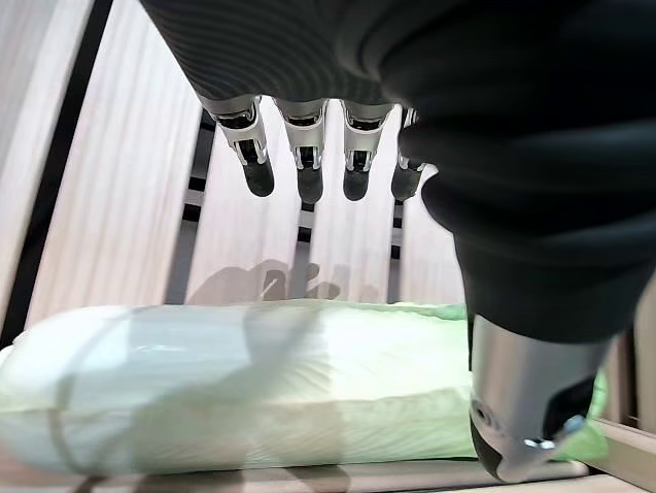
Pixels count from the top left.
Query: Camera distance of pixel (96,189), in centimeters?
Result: It's about 21.9 cm away.
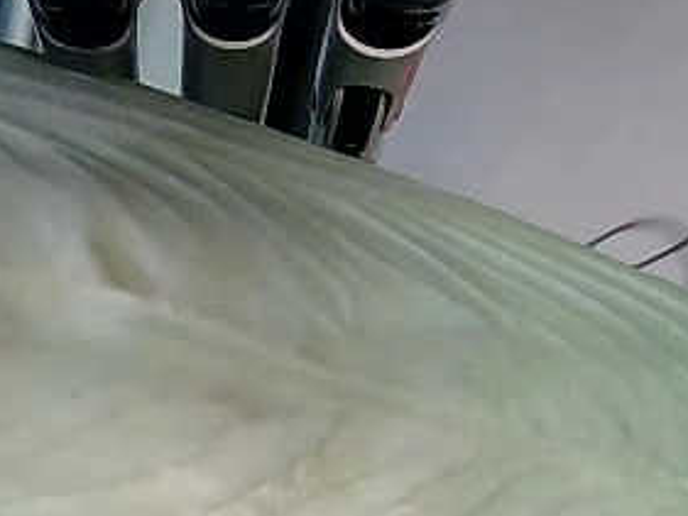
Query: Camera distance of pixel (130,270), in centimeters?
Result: It's about 8.3 cm away.
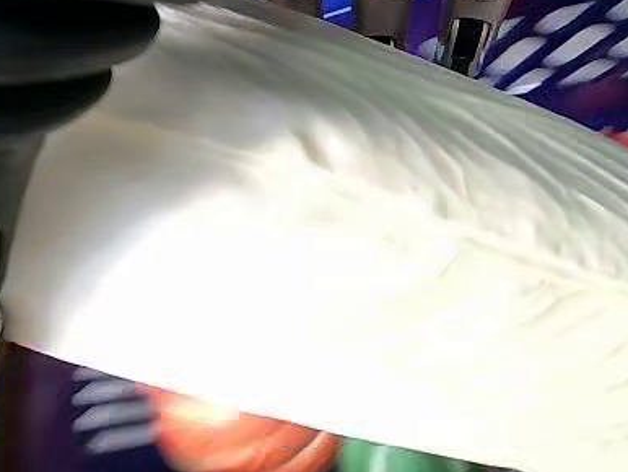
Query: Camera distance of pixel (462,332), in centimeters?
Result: It's about 12.0 cm away.
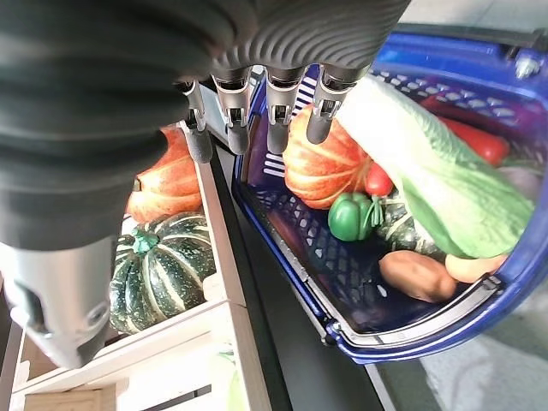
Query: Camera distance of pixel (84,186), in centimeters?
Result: It's about 5.5 cm away.
